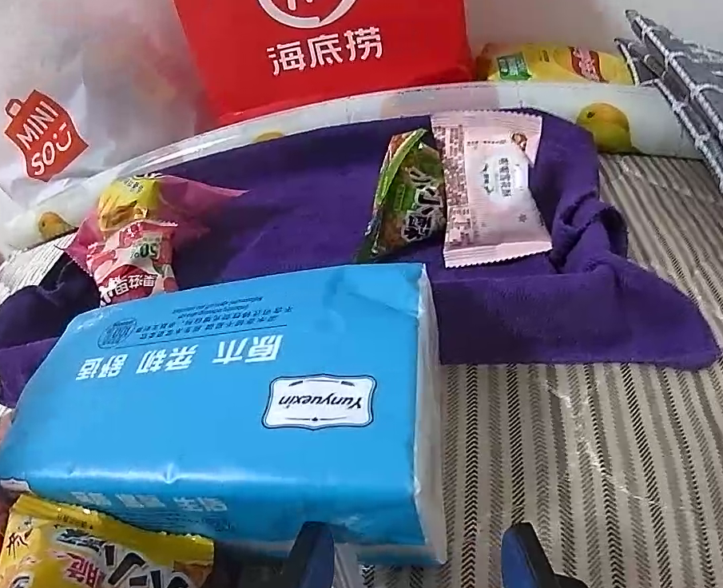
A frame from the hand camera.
> Give me the range from the camera to point x=312, y=177. Measure in m. Just the number.
0.354
> Identify the one closer to the camera: point x=228, y=152 or point x=278, y=342.
point x=278, y=342
> If you stretched a string from point x=228, y=152 straight to point x=176, y=446, how long would it be, in m? Just the number.
0.300
> Guess how far point x=685, y=61 is from the lens. Measure in m. Just the number.
0.264
> What depth does the camera see point x=636, y=208 at, in m? Just the number.
0.272
> Please estimate how far point x=685, y=61 lies from point x=209, y=25. Measure in m. Just the number.
0.364
> Is point x=176, y=446 farther from the camera than point x=209, y=25? Reply YES or NO.
NO
> distance point x=636, y=208 and point x=278, y=342
Measure in m. Just the number.
0.245
